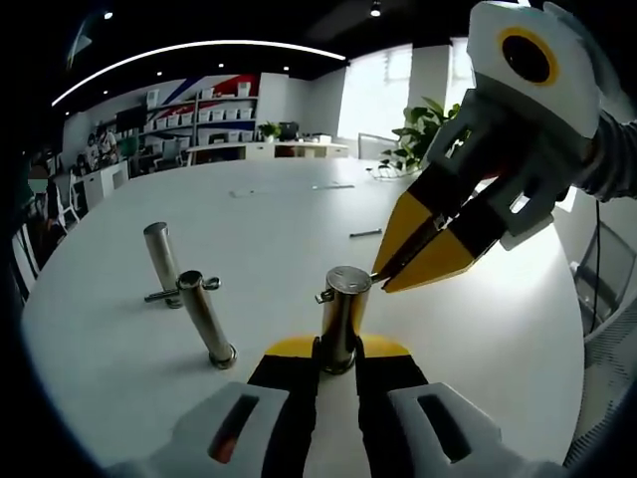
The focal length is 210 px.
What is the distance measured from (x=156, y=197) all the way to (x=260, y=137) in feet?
10.350

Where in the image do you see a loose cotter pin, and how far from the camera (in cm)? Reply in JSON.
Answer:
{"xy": [365, 233], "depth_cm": 27.9}

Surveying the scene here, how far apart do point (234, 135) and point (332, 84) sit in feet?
8.017

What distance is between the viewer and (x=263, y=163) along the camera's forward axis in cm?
76.7

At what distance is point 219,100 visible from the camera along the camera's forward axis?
3.290 m

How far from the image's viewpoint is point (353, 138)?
3560 mm

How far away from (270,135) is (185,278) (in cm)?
315.7

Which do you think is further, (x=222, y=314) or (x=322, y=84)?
(x=322, y=84)

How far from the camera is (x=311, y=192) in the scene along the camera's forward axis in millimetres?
429

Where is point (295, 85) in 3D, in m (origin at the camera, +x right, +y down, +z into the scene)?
(-0.922, -3.941, 4.107)

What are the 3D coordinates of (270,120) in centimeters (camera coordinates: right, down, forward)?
(-145.7, -288.5, 421.3)

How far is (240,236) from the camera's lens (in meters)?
0.239

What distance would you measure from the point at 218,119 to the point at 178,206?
4.550m

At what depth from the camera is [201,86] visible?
3055mm

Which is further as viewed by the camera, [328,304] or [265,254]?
[265,254]

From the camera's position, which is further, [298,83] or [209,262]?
[298,83]

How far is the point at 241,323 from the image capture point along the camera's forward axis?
0.432ft

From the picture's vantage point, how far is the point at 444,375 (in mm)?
105
